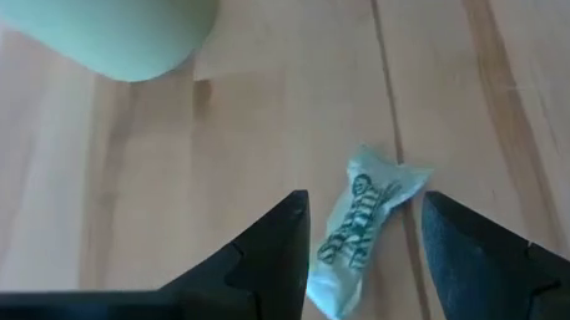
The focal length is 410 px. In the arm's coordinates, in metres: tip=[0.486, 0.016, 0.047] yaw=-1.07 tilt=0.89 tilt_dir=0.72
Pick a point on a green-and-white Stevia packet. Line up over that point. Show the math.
Green-and-white Stevia packet: pixel (386, 183)
Where the gripper would land: (380, 229)
Gap right in the image ≈ 0.004 m
Gap up in the image ≈ 0.015 m
Image right, in the arm's axes = (cos(yaw), sin(yaw)) = (cos(-1.07), sin(-1.07)) = (0.480, -0.877)
Image up, in the arm's axes = (-sin(yaw), cos(yaw)) = (0.877, 0.480)
Move = gap right · image right + gap up · image up = 0.004 · (0.480, -0.877) + 0.015 · (0.877, 0.480) = (0.015, 0.004) m
Target = tip + move = (0.486, 0.016) + (0.015, 0.004) = (0.501, 0.020) m
Length of the move = √(0.015² + 0.004²) = 0.016 m
Lined up before the move (within 0.02 m)? 0.016 < 0.02, so yes
